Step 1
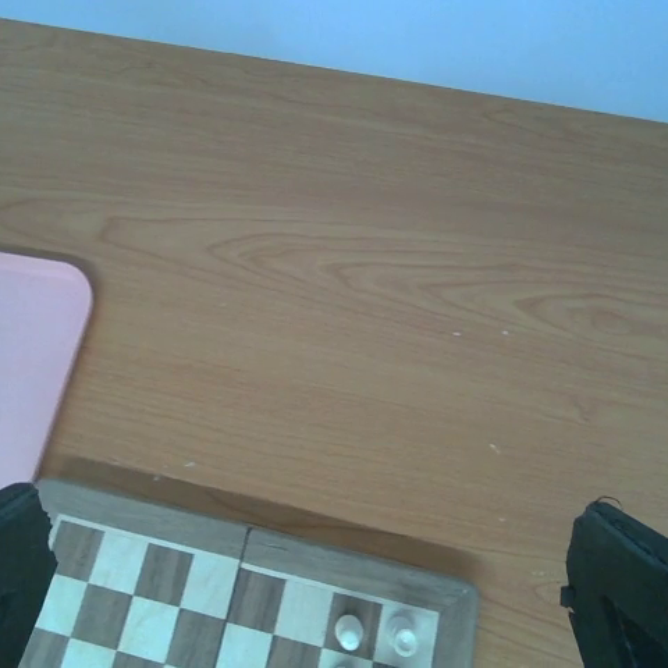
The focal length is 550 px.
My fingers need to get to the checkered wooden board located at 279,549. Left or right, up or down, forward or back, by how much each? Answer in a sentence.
Measured from the fingertips in the gripper frame, the checkered wooden board located at 279,549 lies 2.1 cm left, 19.1 cm down and 17.1 cm forward.

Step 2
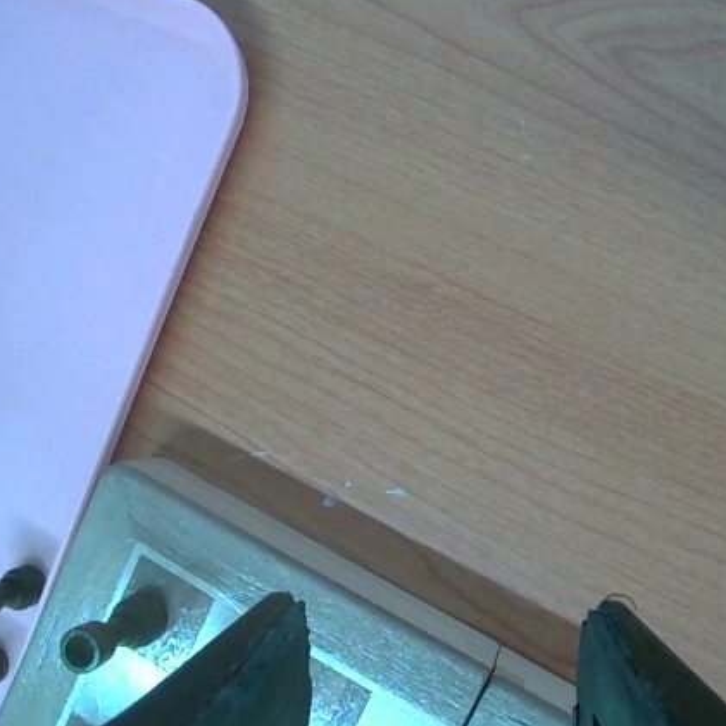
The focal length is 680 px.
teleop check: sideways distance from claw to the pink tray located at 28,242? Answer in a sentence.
Compared with the fingertips, the pink tray located at 28,242 sits off to the side by 16.3 cm left.

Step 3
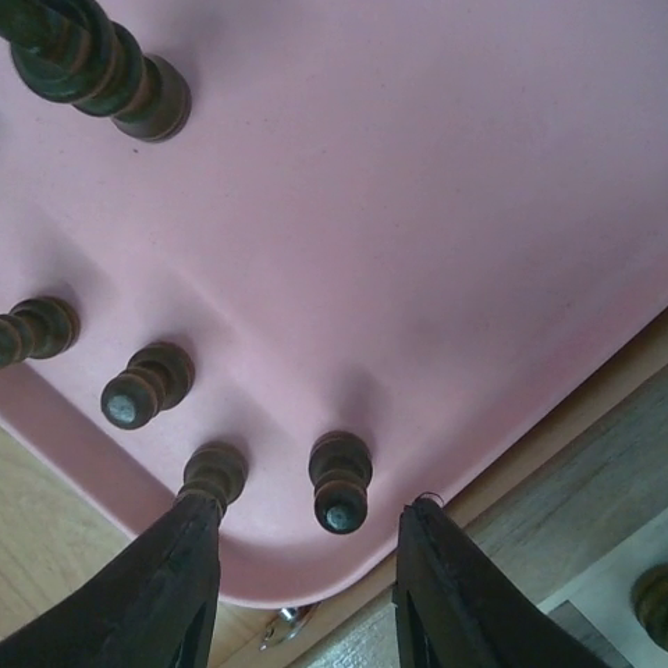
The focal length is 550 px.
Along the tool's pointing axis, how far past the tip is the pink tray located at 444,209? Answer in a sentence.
Moving straight along its axis, the tool tip reaches the level of the pink tray located at 444,209 after 5.4 cm.

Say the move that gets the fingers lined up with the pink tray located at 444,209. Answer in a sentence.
Relative to where the gripper currently aims, the pink tray located at 444,209 lies 2.9 cm right and 4.3 cm up.

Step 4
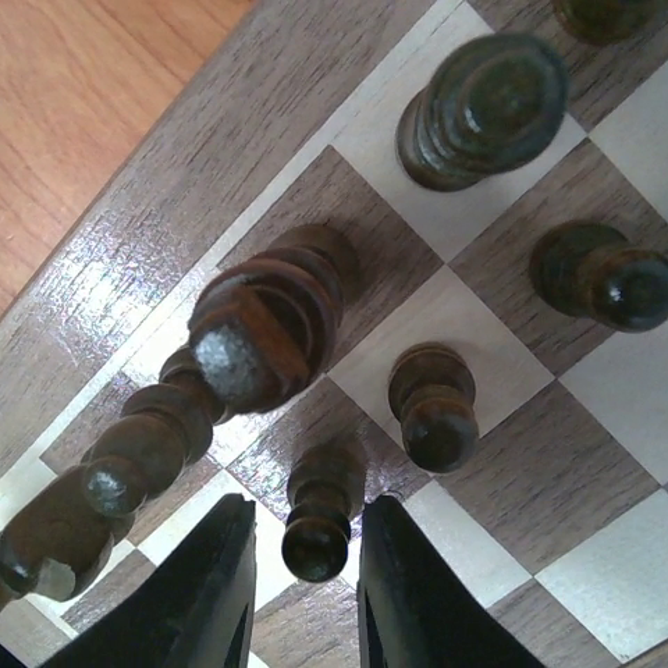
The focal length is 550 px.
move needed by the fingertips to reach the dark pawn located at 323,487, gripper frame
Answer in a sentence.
The hand-frame displacement from the fingertips to the dark pawn located at 323,487 is 0.2 cm right, 0.4 cm up and 0.5 cm forward.

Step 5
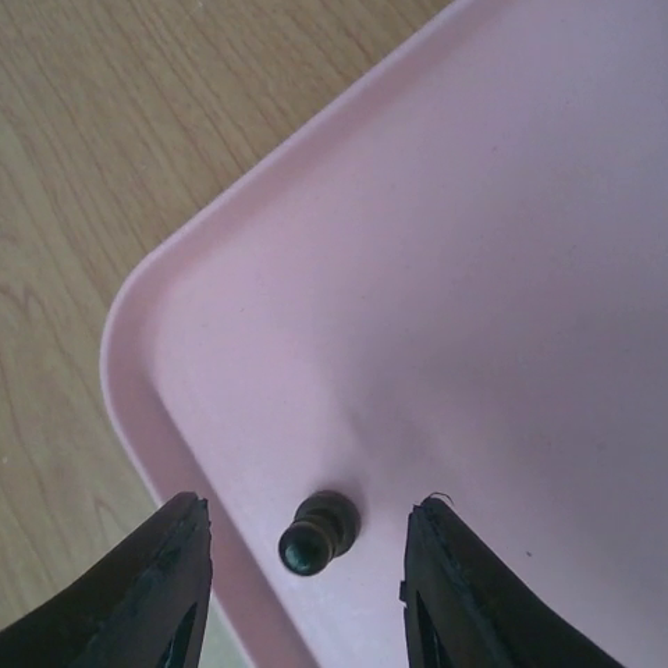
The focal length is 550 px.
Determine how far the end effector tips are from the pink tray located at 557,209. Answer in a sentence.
The pink tray located at 557,209 is located 9.1 cm from the end effector's fingertips.

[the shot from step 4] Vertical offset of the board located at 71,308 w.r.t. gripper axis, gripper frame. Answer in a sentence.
The up/down offset of the board located at 71,308 from the tool axis, in the gripper frame, is 2.8 cm up.

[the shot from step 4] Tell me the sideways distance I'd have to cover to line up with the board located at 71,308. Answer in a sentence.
Lining my fingers up with the board located at 71,308 takes a sideways move of 4.9 cm left.

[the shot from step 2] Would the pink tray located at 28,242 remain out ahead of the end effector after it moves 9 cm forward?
yep

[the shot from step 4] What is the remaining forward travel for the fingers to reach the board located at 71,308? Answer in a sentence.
The forward distance from the fingertips along the gripper's axis to the board located at 71,308 is 3.0 cm.

